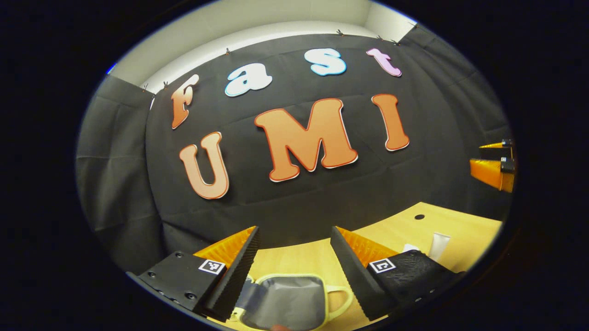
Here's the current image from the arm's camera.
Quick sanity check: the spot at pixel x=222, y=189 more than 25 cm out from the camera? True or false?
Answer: true
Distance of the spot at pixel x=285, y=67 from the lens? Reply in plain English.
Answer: The depth of the spot at pixel x=285, y=67 is 56.2 cm.
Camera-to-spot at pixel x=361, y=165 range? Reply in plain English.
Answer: The estimated depth of the spot at pixel x=361, y=165 from the camera is 59.5 cm.
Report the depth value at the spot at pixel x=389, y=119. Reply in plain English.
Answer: From the lens, the spot at pixel x=389, y=119 is about 55.3 cm away.
